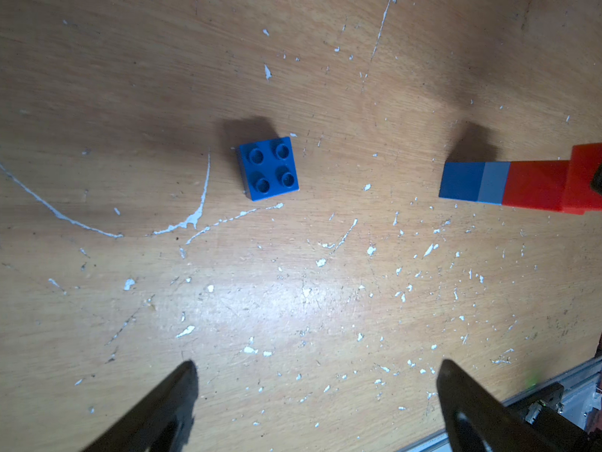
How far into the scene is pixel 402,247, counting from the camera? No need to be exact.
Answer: Approximately 0.24m.
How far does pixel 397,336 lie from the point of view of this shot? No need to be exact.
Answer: Approximately 0.26m.
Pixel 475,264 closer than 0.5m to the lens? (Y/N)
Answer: Y.
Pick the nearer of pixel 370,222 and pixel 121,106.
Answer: Pixel 121,106.
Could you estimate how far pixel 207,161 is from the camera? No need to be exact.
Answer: Approximately 0.16m.
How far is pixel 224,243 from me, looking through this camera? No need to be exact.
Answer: Approximately 0.18m.
